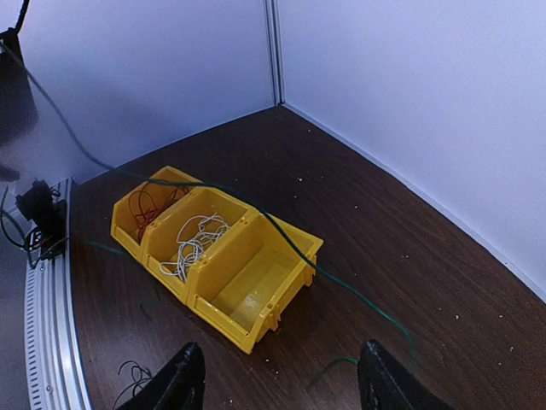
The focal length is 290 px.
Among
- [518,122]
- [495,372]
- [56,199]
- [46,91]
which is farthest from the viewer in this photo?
[56,199]

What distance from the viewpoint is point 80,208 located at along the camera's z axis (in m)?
0.61

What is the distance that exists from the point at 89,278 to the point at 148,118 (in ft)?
1.62

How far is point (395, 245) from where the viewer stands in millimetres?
476

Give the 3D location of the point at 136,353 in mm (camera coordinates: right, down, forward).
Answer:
(-211, 226, 361)

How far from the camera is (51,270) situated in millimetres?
473

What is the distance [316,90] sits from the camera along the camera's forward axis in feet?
2.56

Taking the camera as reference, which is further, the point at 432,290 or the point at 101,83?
the point at 101,83

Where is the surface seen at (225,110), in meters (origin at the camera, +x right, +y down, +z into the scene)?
(-0.166, -0.297, 0.892)

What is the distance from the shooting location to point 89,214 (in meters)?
0.59

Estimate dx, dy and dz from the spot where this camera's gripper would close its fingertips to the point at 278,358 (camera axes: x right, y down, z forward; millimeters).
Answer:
(0, 155, 262)

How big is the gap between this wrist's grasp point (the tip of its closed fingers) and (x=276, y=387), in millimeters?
296

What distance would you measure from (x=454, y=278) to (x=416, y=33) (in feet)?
1.44

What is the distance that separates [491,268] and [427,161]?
0.25 meters

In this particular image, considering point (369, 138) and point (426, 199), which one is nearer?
point (426, 199)

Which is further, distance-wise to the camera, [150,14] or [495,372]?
[150,14]

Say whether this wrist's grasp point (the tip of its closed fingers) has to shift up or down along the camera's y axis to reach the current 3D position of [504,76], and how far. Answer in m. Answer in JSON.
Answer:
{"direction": "up", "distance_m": 0.250}

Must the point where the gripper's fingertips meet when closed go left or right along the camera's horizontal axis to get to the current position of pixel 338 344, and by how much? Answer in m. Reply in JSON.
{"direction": "right", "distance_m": 0.083}

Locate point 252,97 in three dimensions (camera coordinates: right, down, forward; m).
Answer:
(-0.083, -0.348, 0.916)

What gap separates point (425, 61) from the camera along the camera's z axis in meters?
0.44

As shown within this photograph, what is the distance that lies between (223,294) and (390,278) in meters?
0.27

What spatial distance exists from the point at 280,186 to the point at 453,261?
376 millimetres

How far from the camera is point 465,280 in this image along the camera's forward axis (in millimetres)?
405

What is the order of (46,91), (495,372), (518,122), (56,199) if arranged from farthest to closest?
1. (56,199)
2. (46,91)
3. (518,122)
4. (495,372)

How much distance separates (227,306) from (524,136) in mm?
541

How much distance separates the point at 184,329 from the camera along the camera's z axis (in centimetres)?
39.1

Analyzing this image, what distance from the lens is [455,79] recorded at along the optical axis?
1.329 feet
